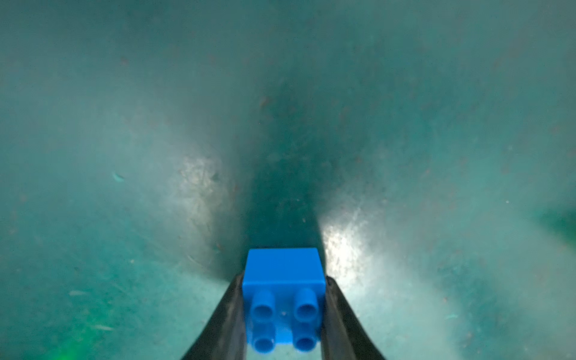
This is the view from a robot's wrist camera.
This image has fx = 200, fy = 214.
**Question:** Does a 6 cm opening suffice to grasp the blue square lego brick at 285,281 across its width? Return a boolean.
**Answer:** True

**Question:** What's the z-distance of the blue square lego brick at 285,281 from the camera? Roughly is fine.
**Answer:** About 8 cm

